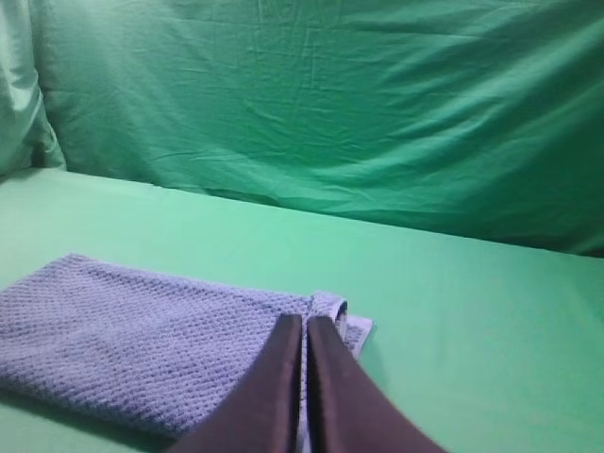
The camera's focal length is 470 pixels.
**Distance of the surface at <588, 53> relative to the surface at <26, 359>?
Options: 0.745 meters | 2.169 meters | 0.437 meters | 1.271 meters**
0.745 meters

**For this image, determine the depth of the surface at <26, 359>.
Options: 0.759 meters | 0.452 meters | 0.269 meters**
0.452 meters

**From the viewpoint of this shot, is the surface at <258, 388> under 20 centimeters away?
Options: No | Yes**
Yes

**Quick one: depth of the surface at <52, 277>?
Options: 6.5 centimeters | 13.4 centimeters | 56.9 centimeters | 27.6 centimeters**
56.9 centimeters

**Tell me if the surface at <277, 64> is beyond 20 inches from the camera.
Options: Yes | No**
Yes

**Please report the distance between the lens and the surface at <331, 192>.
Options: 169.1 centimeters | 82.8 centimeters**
82.8 centimeters

